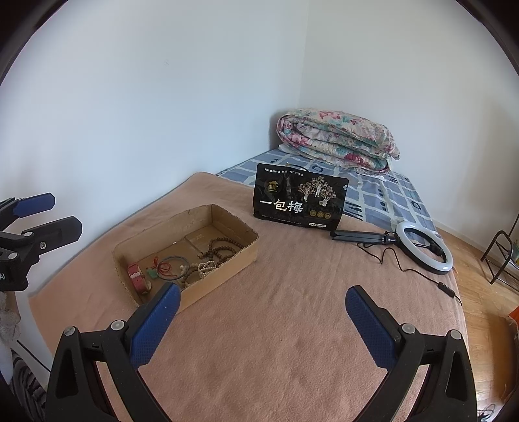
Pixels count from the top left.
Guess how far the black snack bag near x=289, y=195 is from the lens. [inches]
19.9 in.
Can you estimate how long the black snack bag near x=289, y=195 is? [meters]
0.236 m.
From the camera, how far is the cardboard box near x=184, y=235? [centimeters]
44.5 cm.
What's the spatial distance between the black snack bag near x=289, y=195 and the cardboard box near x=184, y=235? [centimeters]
27.7 cm.
